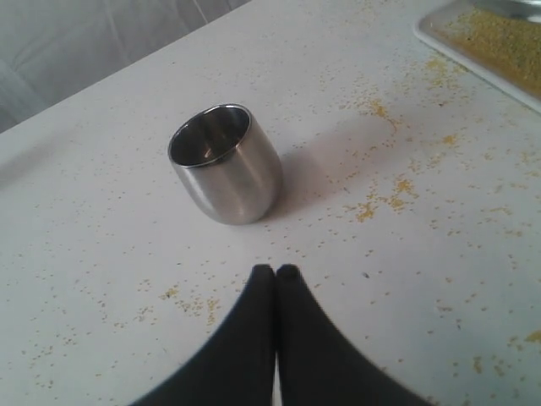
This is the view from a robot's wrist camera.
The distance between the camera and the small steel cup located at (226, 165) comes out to 27.9 cm.
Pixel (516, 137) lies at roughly 29.5 cm from the camera.
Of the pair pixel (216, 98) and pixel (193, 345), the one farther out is pixel (216, 98).
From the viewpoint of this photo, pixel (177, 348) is 27.5 cm away.
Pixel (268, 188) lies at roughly 30.9 cm from the camera.
